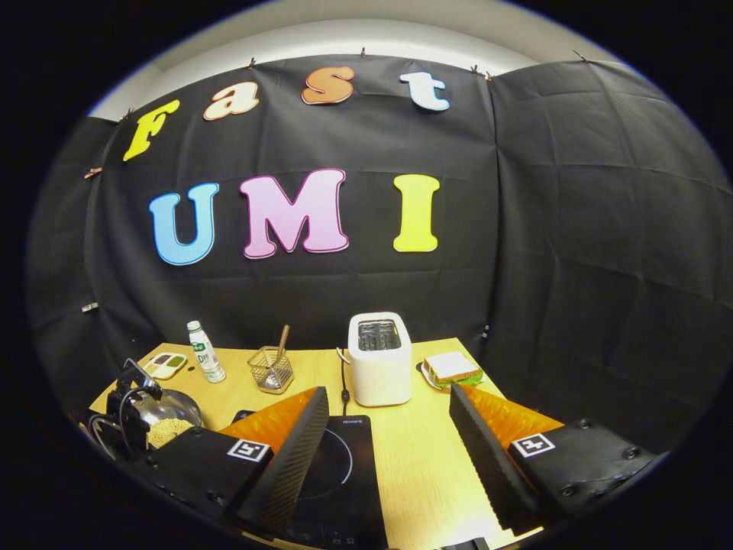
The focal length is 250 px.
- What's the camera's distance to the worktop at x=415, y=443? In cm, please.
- 34.1 cm
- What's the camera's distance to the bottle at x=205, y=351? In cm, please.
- 53.5 cm
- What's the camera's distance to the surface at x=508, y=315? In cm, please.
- 87.6 cm
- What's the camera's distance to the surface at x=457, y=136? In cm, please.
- 81.2 cm
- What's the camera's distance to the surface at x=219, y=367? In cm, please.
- 57.3 cm
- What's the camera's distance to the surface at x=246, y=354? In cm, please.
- 73.5 cm
